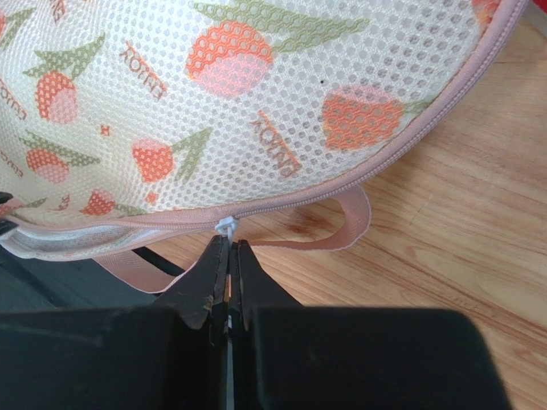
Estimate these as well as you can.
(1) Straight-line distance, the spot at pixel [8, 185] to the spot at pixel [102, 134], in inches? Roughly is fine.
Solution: I'd say 3 inches.
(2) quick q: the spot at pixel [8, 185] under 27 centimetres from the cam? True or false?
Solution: True
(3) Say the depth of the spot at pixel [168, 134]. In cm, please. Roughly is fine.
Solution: About 14 centimetres.
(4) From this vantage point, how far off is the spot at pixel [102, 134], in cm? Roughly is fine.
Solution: Depth: 15 centimetres.
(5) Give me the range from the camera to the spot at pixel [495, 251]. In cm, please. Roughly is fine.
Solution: Around 16 centimetres.
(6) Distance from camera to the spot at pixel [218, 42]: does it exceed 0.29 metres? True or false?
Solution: False
